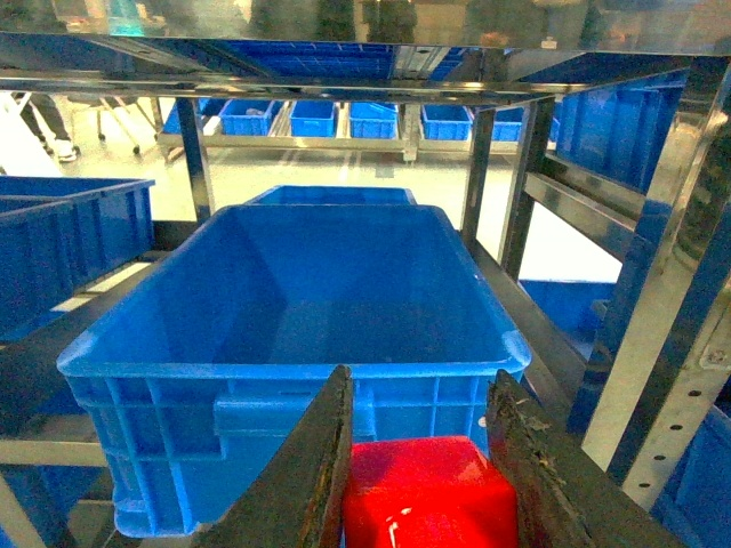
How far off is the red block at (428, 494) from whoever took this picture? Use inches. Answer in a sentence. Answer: The depth is 3.0 in.
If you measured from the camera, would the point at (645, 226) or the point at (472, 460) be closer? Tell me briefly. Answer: Closer: the point at (472, 460)
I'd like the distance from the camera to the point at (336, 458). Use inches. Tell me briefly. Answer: 2.9 in from the camera.
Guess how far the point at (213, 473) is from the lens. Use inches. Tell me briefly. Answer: 13.3 in or so.
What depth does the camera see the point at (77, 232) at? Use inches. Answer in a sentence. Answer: It's 33.1 in away.
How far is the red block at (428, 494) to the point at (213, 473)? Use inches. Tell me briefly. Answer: approx 12.1 in
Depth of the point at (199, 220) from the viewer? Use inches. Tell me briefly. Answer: Around 43.9 in.
